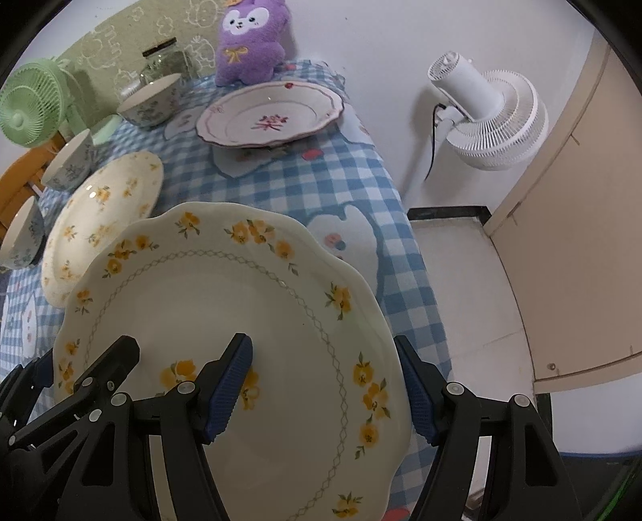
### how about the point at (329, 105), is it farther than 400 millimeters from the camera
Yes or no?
no

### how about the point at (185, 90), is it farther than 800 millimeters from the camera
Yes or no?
no

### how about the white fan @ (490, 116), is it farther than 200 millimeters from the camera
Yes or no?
yes

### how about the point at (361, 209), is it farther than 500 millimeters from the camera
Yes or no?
no

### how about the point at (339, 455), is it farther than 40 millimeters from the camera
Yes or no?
yes

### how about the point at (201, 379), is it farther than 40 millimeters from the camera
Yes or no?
yes

